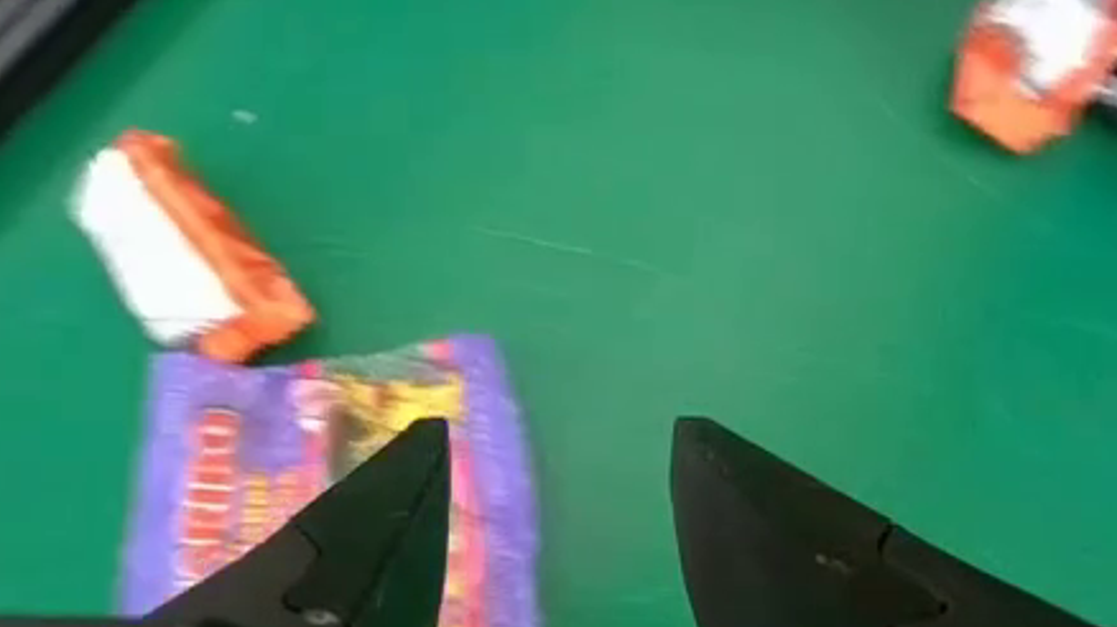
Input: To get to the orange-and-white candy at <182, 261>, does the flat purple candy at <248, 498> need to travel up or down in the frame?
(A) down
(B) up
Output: (B) up
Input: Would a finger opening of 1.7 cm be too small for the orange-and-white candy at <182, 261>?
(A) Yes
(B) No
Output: (A) Yes
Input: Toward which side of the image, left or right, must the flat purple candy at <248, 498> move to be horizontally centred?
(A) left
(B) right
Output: (B) right
